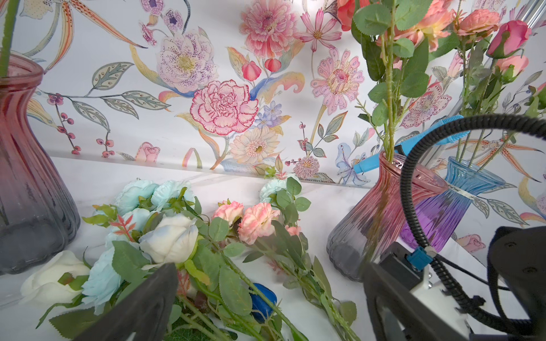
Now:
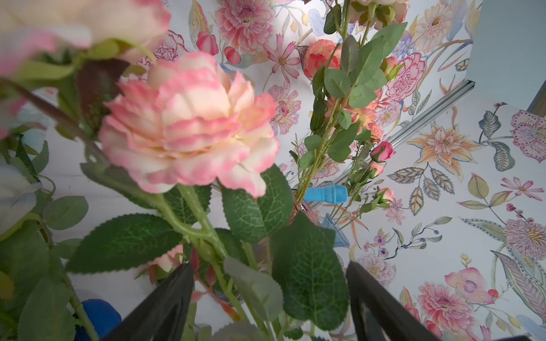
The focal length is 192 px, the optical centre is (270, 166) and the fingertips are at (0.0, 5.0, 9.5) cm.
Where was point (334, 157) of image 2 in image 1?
[412, 94]
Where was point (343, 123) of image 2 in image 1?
[402, 53]
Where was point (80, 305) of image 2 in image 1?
[251, 283]
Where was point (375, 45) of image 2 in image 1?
out of view
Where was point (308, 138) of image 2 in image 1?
[373, 91]
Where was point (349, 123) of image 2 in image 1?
[413, 47]
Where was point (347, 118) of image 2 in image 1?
[406, 45]
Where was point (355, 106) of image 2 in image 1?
[409, 26]
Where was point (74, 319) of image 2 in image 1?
[249, 290]
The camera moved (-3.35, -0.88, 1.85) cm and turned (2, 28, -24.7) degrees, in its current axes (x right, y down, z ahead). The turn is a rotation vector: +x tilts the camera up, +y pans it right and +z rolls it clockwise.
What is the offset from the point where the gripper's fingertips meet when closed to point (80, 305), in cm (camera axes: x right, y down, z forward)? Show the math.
In image 1: (251, 283)
Lens distortion: small, but non-square pixels can throw off triangulation
Depth by eye ≈ 16.0 cm
Right of the camera ≈ -15.9 cm
Down from the camera ≈ 10.9 cm
From the fingertips = (right, down, depth) − fingertips = (-15.9, 10.9, 16.0) − (0.0, 5.0, 9.5) = (-15.9, 5.9, 6.5) cm
Would closing now pinch that exact spot? no
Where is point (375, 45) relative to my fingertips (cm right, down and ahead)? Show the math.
In image 1: out of view, so can't triangulate
Depth by eye ≈ 23.0 cm
Right of the camera ≈ 12.6 cm
Down from the camera ≈ -13.7 cm
From the fingertips = (right, down, depth) − fingertips = (12.6, -13.7, 23.0) − (0.0, 5.0, 9.5) = (12.6, -18.7, 13.5) cm
Would closing now pinch that exact spot? no
